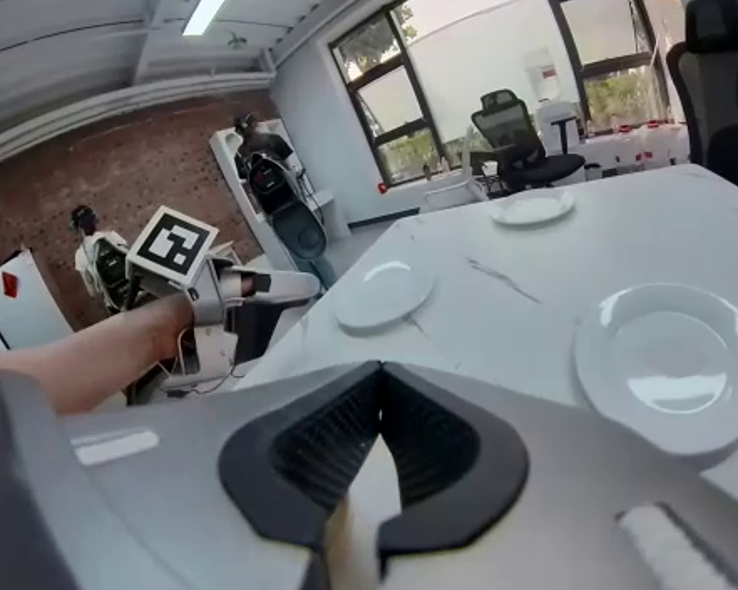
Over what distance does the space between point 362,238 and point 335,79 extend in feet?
6.981

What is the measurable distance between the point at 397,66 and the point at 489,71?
1.103 metres

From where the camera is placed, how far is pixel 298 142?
10.426 ft

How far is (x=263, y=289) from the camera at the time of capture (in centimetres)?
25.0

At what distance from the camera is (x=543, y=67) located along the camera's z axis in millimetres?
1250

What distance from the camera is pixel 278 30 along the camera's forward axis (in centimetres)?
193.9

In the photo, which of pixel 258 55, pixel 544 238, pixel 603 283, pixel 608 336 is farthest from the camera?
pixel 258 55

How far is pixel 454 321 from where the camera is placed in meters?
0.270

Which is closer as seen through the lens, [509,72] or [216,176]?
[509,72]

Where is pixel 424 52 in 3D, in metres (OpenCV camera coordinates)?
(0.602, -2.664, 1.956)

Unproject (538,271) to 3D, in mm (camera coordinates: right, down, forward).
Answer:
(200, -20, 265)

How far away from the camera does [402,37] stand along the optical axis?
1.913m

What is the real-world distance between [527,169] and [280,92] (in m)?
3.422

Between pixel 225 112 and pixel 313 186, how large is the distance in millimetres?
1624

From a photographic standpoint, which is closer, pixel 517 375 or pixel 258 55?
pixel 517 375

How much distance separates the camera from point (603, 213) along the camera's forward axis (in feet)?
0.911

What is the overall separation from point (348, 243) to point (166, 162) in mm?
2376

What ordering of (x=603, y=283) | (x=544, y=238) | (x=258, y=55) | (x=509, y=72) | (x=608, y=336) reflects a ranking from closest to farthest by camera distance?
(x=608, y=336) < (x=603, y=283) < (x=544, y=238) < (x=509, y=72) < (x=258, y=55)

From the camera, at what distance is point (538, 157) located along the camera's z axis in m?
1.618

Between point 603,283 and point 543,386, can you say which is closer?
point 543,386

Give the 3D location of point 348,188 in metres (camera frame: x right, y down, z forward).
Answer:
(-0.296, -1.486, 3.310)

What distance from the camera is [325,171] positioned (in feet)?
10.813

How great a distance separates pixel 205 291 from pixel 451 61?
3.172 metres
